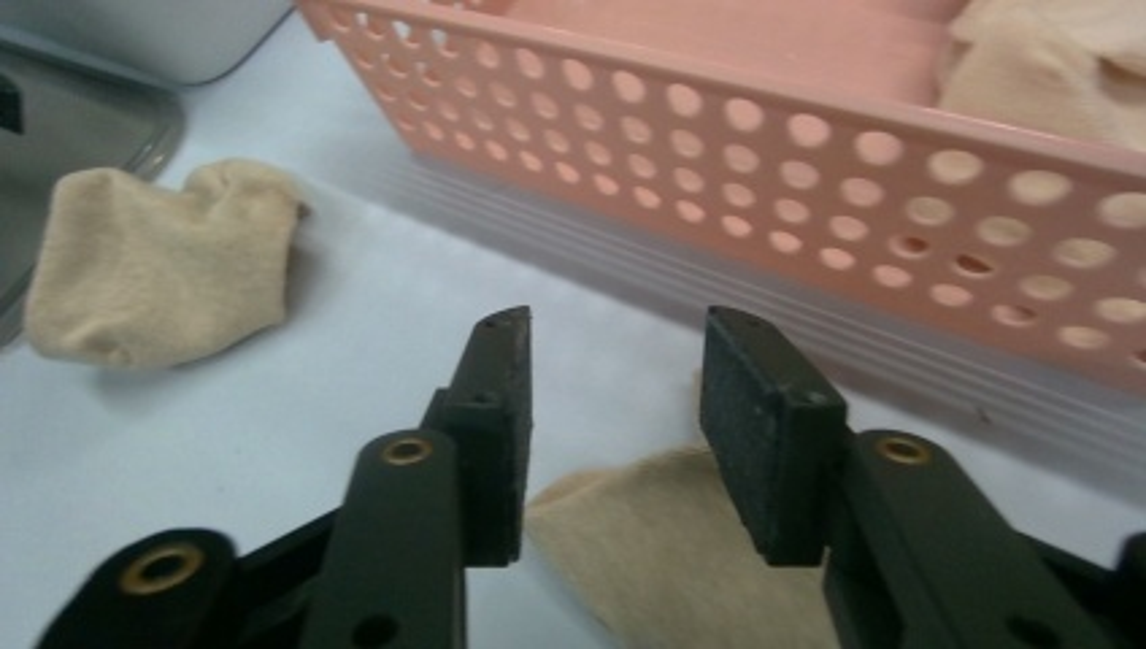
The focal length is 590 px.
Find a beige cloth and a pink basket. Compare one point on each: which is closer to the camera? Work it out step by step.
Beige cloth: at (160, 269), depth ≈ 21.0 cm
Pink basket: at (731, 123), depth ≈ 14.2 cm
Comparison: 14.2 < 21.0
Answer: pink basket
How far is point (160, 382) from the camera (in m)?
0.224
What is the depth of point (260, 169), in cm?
22.8
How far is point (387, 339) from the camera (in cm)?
21.3
